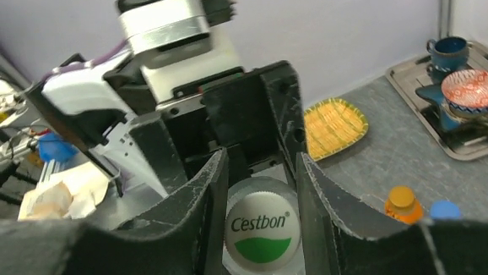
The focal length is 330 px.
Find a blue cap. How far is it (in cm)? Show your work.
Location: (445, 209)
Endpoints: (430, 209), (459, 209)
Apparent size = 459 - 430 = 29 px
Physical size ≈ 3.2 cm
Depth = focal length * physical size / apparent size = 330 * 3.2 / 29 = 36.4 cm
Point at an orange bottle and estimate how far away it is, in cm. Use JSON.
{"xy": [403, 203], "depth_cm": 51.2}
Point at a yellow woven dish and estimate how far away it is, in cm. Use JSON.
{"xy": [333, 127], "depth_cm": 81.4}
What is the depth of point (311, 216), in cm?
10.3
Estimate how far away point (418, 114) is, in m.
0.767
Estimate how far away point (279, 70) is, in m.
0.203
